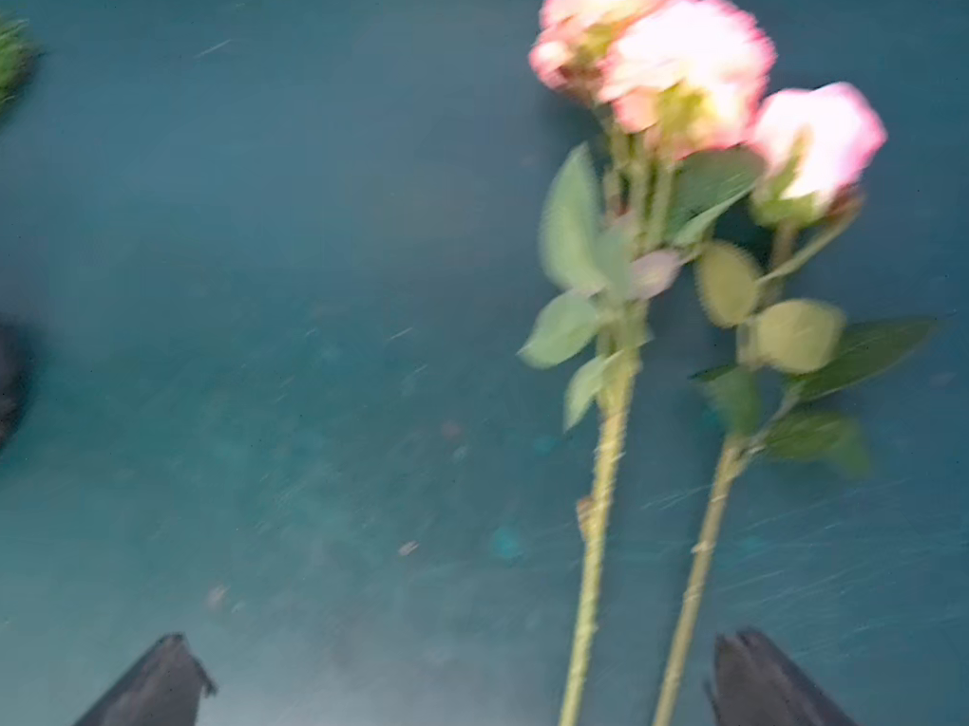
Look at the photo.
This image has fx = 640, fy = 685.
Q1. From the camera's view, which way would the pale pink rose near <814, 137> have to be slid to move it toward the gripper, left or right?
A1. Left.

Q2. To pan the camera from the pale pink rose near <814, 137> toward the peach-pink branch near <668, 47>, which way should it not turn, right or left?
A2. Right.

